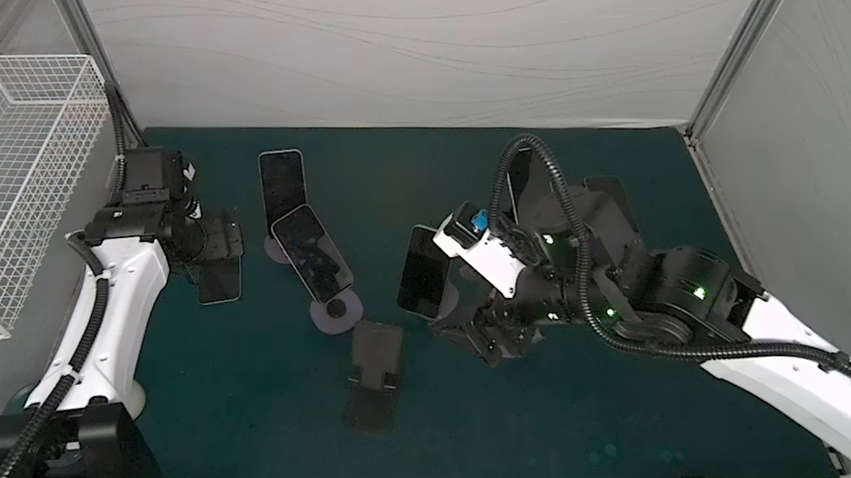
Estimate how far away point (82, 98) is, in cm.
74.6
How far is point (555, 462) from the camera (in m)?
0.83
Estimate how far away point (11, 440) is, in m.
0.41
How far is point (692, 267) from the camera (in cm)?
46.8
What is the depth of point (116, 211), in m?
0.59
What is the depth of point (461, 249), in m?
0.57
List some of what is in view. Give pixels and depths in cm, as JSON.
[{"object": "black stand", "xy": [374, 412], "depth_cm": 87.1}, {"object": "purple round stand", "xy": [342, 313], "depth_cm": 97.5}, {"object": "white phone", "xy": [537, 212], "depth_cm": 51.3}]
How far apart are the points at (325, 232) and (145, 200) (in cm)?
33.4
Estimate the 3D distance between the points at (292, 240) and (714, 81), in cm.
88.0
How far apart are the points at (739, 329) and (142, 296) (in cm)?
48.9
